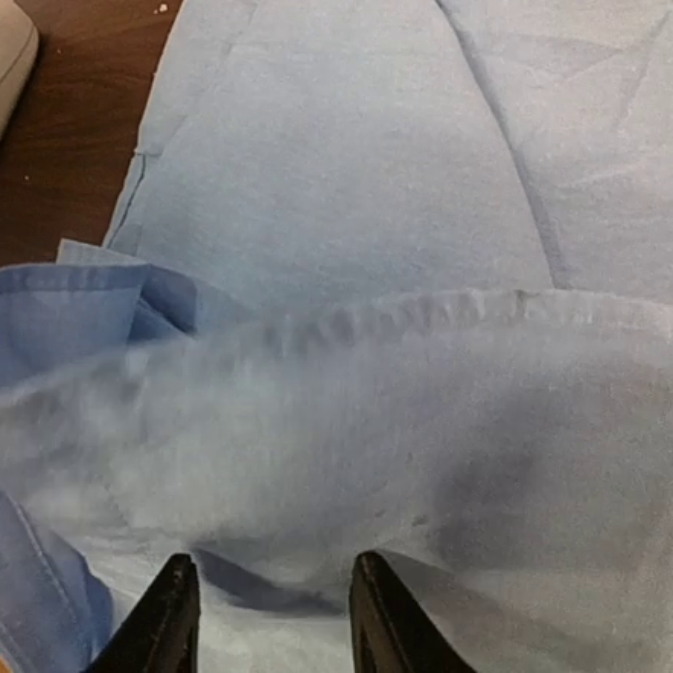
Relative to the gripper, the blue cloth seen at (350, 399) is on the right.
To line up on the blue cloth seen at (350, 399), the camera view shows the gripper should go up.
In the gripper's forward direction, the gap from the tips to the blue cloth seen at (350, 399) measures 4.1 cm.
